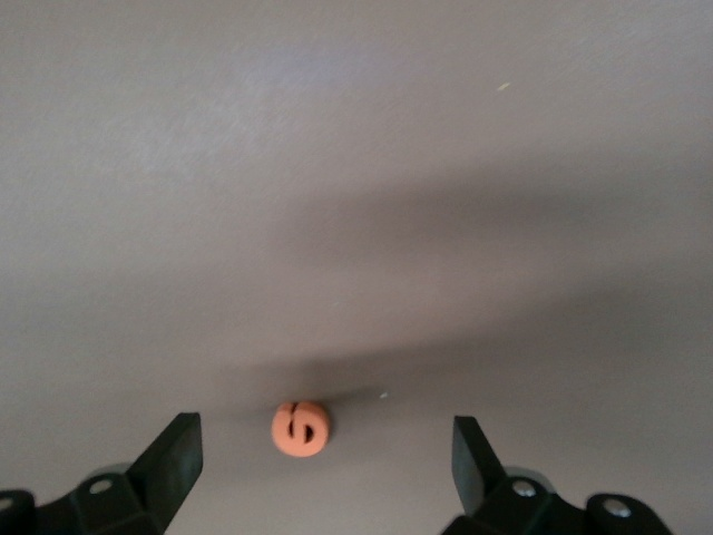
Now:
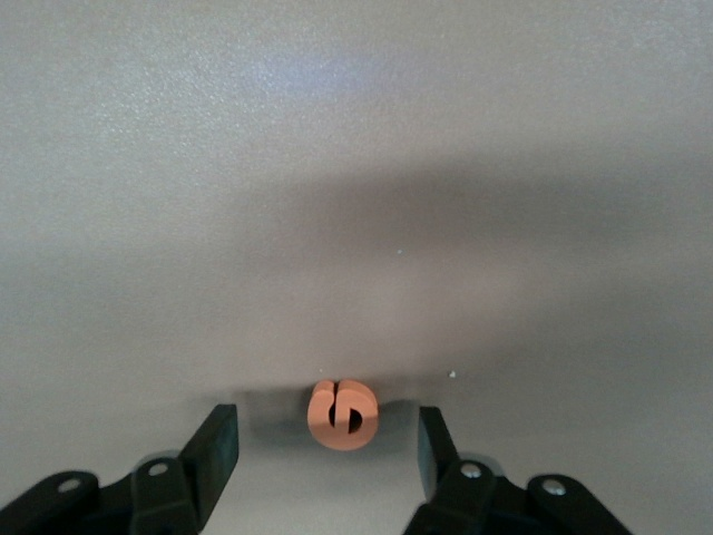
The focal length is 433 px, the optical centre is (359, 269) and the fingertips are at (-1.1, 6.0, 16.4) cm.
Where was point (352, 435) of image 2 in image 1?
[308, 444]
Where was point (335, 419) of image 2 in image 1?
[294, 432]
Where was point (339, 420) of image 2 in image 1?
[296, 433]
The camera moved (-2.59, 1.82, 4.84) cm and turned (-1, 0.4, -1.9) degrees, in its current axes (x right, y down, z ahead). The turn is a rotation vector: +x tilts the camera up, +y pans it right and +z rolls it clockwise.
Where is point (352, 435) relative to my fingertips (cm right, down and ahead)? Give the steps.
Match in image 1: (308, 444)
Lens distortion: small
Corrected for the turn = (308, 444) rotated by (1, -0.4, 1.9) degrees = (300, 434)
Disparity in x = 300 - 352 = -52 px
Pixels from centre = 300 - 359 = -59 px
Depth = (focal length * move right - pixels from centre * move ahead) / disparity = (433 * (-2.59) - (-59) * 4.84) / (-52) = (-1121.47 - (-285.56)) / (-52) = -835.91 / (-52) = 16.1 cm
Right of the camera = (x - centre x) * depth / focal length = (352 - 359) * 16.1 / 433 = -0.3 cm
Down from the camera = (y - centre y) * depth / focal length = (435 - 269) * 16.1 / 433 = 6.2 cm
From the fingertips = (right, down, depth) - fingertips = (-0.3, 6.2, 16.1) - (-1.1, 6.0, 16.4) = (0.8, 0.2, -0.3) cm
Is that point where the fingertips would close? yes
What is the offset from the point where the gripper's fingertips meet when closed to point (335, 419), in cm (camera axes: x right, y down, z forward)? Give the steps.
Match in image 1: (294, 432)
Lens distortion: small
Corrected for the turn = (294, 432) rotated by (1, -0.4, 1.9) degrees = (286, 421)
Disparity in x = 286 - 335 = -49 px
Pixels from centre = 286 - 359 = -73 px
Depth = (focal length * move right - pixels from centre * move ahead) / disparity = (433 * (-2.59) - (-73) * 4.84) / (-49) = (-1121.47 - (-353.32)) / (-49) = -768.15 / (-49) = 15.7 cm
Right of the camera = (x - centre x) * depth / focal length = (335 - 359) * 15.7 / 433 = -0.9 cm
Down from the camera = (y - centre y) * depth / focal length = (419 - 269) * 15.7 / 433 = 5.4 cm
From the fingertips = (right, down, depth) - fingertips = (-0.9, 5.4, 15.7) - (-1.1, 6.0, 16.4) = (0.2, -0.6, -0.7) cm
Is that point where the fingertips would close? yes
